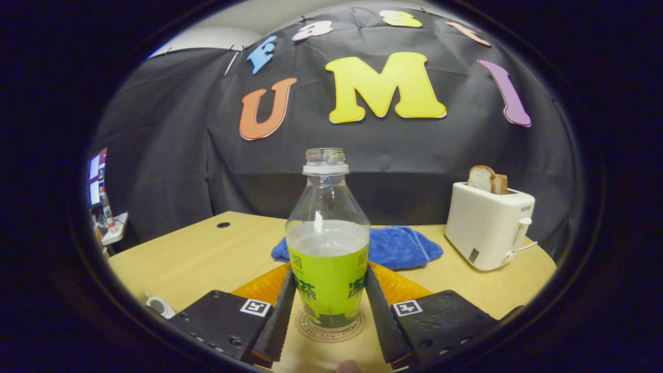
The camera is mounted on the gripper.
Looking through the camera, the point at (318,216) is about 3.8 in away.
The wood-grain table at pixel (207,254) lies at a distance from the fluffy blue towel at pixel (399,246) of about 18.9 in.
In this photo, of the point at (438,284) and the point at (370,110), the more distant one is the point at (370,110).
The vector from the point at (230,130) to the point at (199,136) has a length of 10.6 in.
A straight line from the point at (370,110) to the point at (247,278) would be 21.9 in long.
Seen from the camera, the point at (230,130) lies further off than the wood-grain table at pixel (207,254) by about 14.3 in.
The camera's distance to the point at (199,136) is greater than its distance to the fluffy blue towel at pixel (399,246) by 14.1 in.
